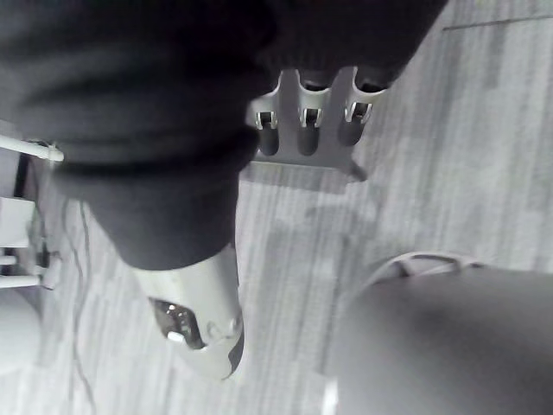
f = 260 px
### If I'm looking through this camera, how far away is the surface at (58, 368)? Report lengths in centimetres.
124.8 centimetres.

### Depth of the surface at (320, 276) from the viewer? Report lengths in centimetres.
66.9 centimetres.

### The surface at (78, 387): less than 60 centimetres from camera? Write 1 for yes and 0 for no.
0

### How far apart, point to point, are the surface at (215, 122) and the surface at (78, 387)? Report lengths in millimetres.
1554 millimetres.

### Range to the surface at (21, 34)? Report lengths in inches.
3.2 inches.

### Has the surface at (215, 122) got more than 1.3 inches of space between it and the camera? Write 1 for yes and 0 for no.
1

